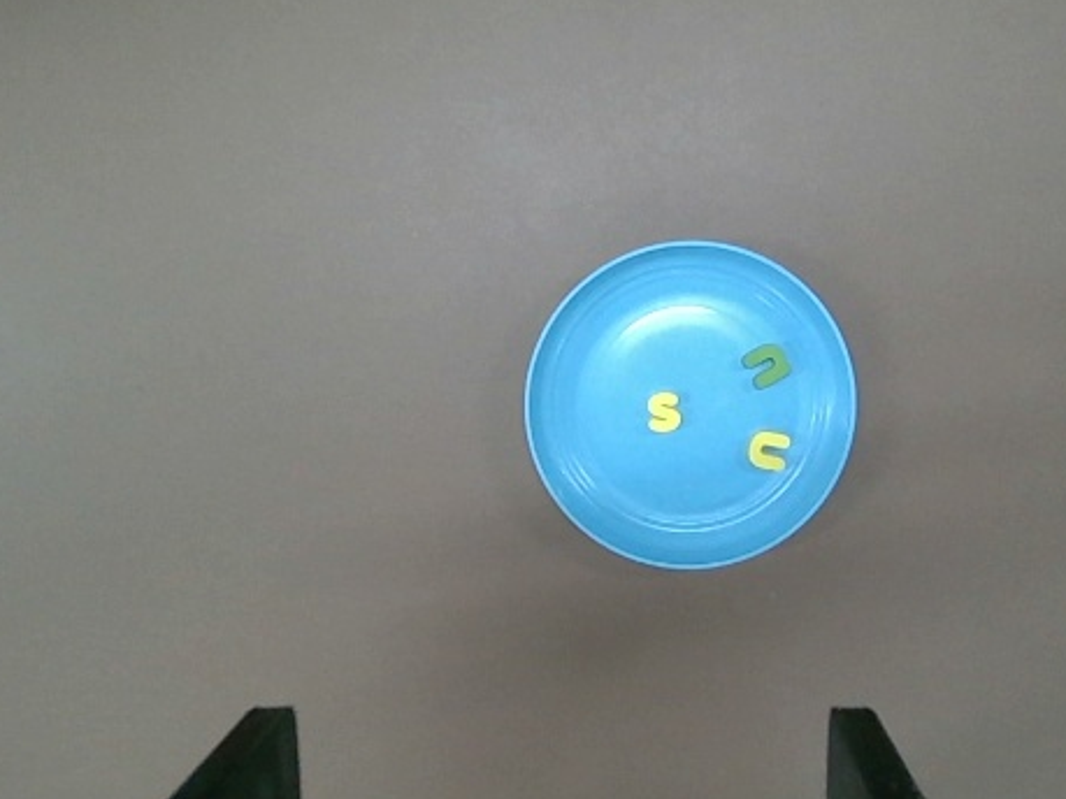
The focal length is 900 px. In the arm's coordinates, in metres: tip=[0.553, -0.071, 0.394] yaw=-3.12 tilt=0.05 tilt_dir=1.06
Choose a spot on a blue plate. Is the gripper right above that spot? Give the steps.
Blue plate: pixel (690, 409)
Going straight down, the gripper lands at: (622, 404)
Offset right in the image ~ 0.042 m
Offset up in the image ~ -0.004 m
Image right, in the arm's axes = (cos(yaw), sin(yaw)) = (cos(-3.12), sin(-3.12)) = (-1.000, -0.022)
Image up, in the arm's axes = (-sin(yaw), cos(yaw)) = (0.022, -1.000)
Move = offset right * image right + offset up * image up = 0.042 * (-1.000, -0.022) + (-0.004) * (0.022, -1.000) = (-0.042, 0.003) m
Target = tip + move = (0.553, -0.071) + (-0.042, 0.003) = (0.511, -0.068) m
Length of the move = sqrt((-0.042)**2 + 0.003**2) = 0.042 m
Lined up (within 0.02 m)? 0.042 >= 0.02, so no
